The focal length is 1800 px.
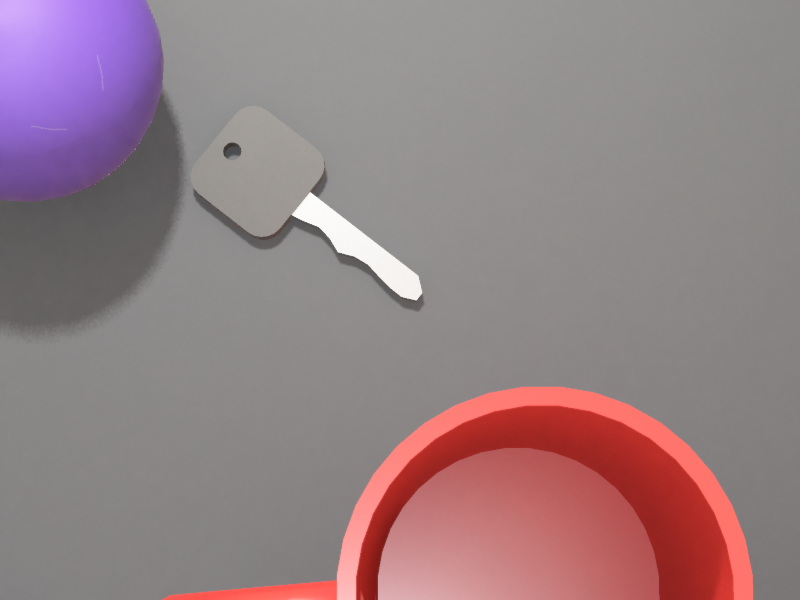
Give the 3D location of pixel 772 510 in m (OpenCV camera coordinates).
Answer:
(0.079, 0.045, 0.385)

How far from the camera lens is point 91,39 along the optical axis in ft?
1.154

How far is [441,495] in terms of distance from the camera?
38.3cm

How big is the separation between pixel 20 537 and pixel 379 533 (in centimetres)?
9.4

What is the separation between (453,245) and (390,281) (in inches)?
0.65

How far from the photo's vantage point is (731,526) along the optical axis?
0.283 metres

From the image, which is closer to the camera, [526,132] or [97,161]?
[97,161]

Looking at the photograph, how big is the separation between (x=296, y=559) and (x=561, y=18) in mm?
133

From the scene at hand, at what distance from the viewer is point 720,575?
29.5 centimetres

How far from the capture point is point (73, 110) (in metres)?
0.352

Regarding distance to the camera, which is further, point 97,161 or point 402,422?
point 402,422

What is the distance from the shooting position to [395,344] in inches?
15.44

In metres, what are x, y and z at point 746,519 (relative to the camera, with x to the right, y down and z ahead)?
(0.074, 0.047, 0.385)

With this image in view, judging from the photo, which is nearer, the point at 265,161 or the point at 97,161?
the point at 97,161

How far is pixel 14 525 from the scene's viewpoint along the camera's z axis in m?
0.388

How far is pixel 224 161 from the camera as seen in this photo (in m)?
0.395

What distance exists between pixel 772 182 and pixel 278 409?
119 millimetres

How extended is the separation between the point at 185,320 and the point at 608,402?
134 millimetres

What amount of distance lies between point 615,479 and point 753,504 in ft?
0.118

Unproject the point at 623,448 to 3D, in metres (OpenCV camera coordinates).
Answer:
(0.039, 0.026, 0.317)

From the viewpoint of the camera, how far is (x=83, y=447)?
390mm
